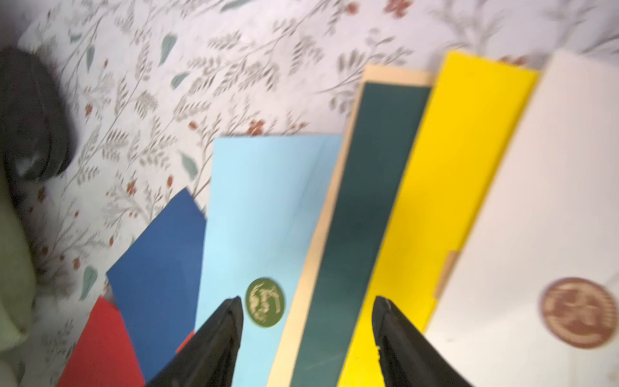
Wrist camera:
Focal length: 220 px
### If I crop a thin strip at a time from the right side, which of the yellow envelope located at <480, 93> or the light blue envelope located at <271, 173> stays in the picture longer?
The light blue envelope.

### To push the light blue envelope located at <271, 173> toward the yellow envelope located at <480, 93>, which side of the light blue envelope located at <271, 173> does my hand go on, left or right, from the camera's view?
Left.

